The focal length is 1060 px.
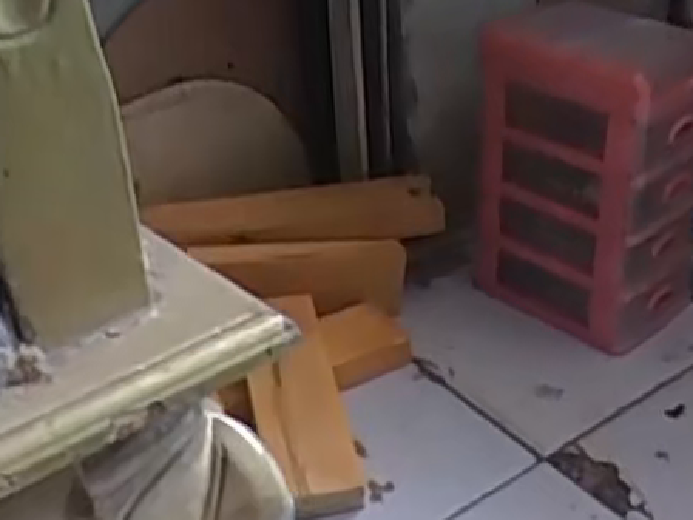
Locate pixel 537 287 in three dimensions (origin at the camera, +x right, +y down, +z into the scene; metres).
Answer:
(0.182, 0.027, 1.004)

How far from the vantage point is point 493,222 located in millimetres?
1012

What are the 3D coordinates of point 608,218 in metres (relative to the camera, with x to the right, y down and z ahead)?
(0.221, -0.035, 0.882)

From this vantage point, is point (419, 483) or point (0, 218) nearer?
point (0, 218)

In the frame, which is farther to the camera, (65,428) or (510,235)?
(510,235)

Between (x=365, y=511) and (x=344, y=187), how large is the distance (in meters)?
0.339

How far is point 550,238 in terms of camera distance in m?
0.986

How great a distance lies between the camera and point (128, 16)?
1050mm

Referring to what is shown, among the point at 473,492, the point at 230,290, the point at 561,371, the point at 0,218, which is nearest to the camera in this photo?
the point at 0,218

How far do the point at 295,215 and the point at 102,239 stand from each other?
64.5cm

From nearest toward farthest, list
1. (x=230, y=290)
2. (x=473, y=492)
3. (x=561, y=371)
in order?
(x=230, y=290), (x=473, y=492), (x=561, y=371)

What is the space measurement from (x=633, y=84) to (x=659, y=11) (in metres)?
0.294

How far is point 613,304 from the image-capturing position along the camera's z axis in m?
0.934

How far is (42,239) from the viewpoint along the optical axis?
13.33 inches

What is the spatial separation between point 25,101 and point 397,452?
23.71 inches

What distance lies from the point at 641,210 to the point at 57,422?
25.89 inches

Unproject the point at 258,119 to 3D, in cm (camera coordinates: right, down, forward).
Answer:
(-8.7, -14.0, 106.3)

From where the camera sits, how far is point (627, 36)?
2.773 feet

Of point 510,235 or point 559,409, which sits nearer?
point 559,409

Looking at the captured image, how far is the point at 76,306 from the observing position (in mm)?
355

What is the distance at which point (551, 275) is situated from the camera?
99.3 cm

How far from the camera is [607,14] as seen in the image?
100.9 centimetres

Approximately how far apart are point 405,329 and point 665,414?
0.244 metres
